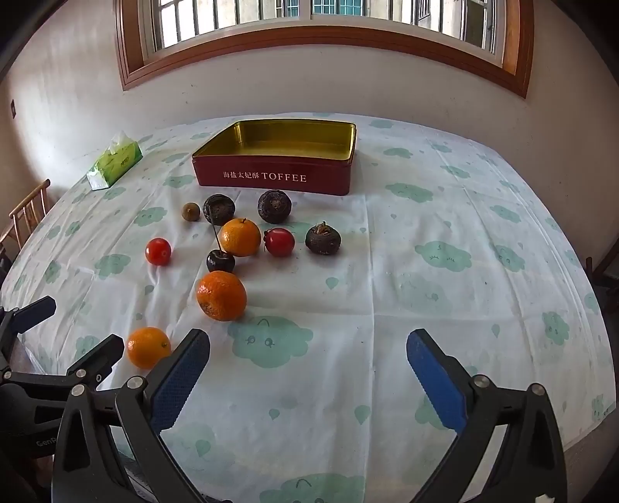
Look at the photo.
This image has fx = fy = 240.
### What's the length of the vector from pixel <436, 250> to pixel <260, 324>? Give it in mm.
I'd say 200 millimetres.

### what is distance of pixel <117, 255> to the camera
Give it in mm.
Maybe 242 millimetres.

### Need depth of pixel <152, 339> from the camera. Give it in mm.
Estimated at 149 millimetres.

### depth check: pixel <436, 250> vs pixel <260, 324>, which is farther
It's pixel <436, 250>.

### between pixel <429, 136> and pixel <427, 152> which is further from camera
Pixel <429, 136> sits farther back.

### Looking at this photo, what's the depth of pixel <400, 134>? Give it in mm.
It's about 479 millimetres away.

